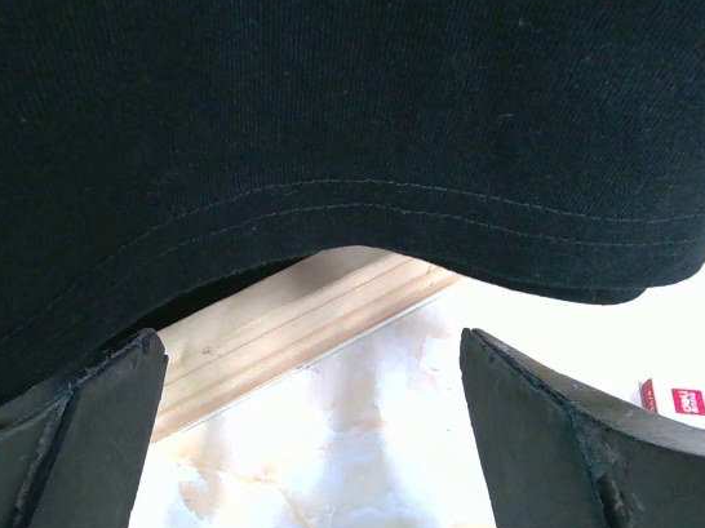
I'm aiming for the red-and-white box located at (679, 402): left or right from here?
Right.
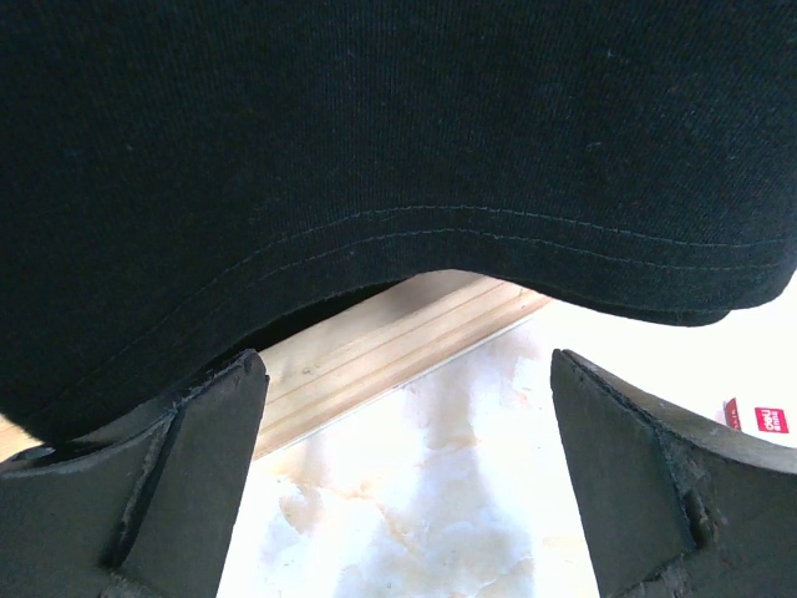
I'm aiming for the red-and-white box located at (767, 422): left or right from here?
Right.
